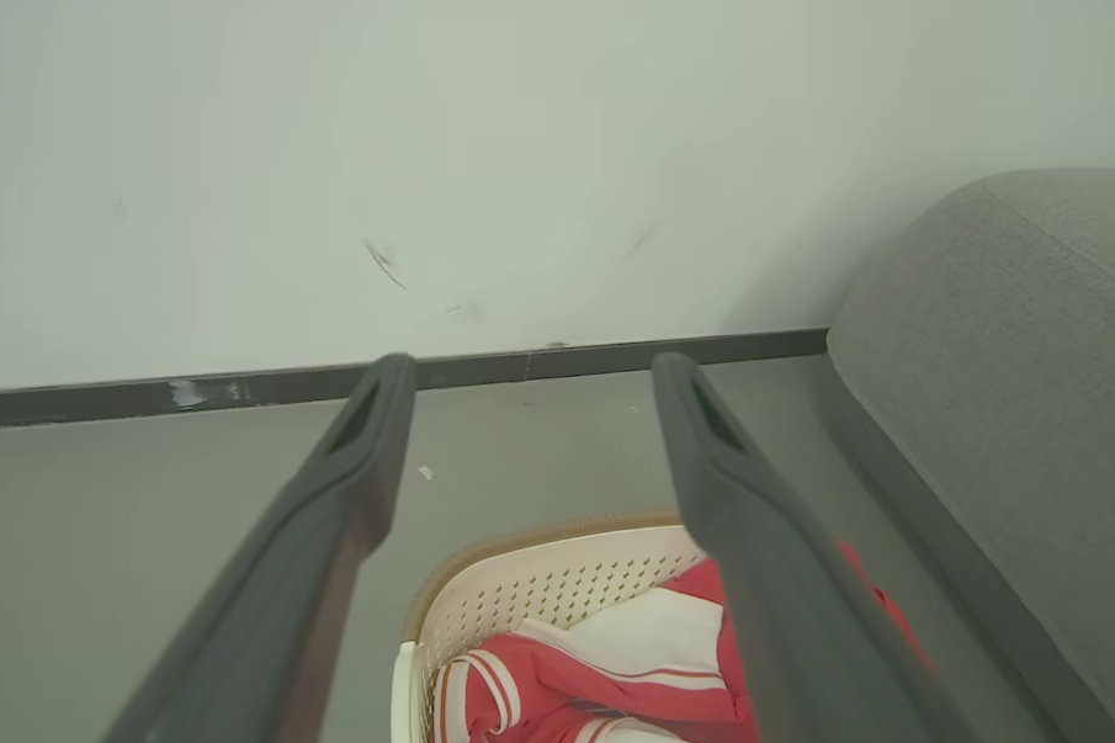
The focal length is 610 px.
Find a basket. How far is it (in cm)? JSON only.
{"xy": [553, 573], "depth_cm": 41.0}
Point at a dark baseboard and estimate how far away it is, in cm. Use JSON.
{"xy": [296, 386], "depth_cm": 63.3}
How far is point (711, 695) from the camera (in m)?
0.379
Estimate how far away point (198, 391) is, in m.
0.604
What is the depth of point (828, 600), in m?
0.063
